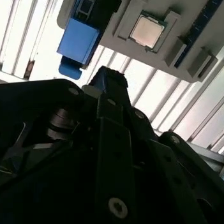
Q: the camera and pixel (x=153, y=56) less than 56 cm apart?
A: Yes
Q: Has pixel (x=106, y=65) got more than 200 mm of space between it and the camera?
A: Yes
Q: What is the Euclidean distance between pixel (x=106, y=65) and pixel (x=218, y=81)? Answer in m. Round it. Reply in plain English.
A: Measured in 3D, the distance from pixel (x=106, y=65) to pixel (x=218, y=81) is 0.16 m.
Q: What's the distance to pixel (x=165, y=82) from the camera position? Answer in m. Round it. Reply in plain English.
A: Pixel (x=165, y=82) appears at a camera distance of 0.37 m.
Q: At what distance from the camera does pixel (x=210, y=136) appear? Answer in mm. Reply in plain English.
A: Looking through the camera, pixel (x=210, y=136) is about 428 mm away.
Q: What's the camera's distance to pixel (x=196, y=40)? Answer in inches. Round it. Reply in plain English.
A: The distance from the camera to pixel (x=196, y=40) is 12 in.
